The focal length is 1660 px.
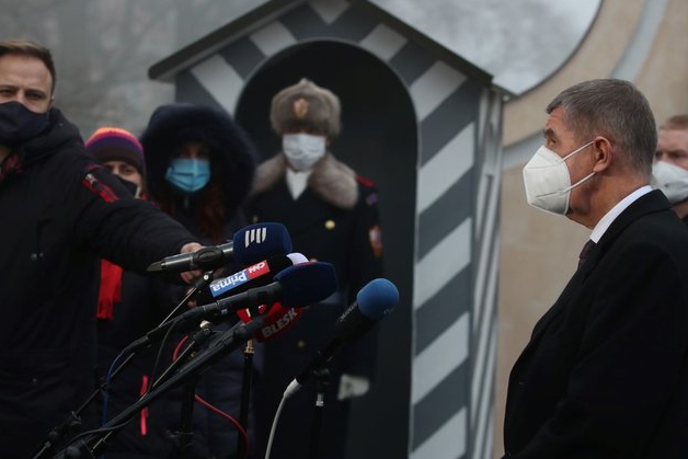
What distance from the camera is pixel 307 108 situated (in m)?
6.61

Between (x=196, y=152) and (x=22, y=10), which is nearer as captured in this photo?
(x=196, y=152)

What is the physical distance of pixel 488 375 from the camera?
6.93 m

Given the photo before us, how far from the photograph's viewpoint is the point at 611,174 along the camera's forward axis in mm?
3631

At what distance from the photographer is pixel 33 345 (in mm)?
4398

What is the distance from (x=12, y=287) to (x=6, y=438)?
1.31ft

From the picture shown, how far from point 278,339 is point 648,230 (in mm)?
3430

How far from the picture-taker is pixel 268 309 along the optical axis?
3.40 meters

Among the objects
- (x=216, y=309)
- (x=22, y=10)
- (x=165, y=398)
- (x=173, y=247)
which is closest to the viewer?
(x=216, y=309)

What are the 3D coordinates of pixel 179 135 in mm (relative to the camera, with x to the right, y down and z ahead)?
(-588, -336, 5919)

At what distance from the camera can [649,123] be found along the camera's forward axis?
367 cm

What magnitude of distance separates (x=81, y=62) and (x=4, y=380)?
17.9m

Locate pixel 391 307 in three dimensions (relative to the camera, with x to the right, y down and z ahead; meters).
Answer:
(0.11, 0.17, 3.72)

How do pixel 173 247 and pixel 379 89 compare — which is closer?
pixel 173 247

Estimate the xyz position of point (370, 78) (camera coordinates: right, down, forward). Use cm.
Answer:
(12, -69, 762)

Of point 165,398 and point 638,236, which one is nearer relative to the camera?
point 638,236

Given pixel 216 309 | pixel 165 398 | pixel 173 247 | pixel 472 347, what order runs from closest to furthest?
pixel 216 309
pixel 173 247
pixel 165 398
pixel 472 347

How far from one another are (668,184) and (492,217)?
1.37 meters

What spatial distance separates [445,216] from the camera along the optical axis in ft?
21.8

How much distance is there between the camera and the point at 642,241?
341 centimetres

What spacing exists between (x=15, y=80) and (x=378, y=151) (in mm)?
3150

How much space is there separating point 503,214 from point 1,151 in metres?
3.77

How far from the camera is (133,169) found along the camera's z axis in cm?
588
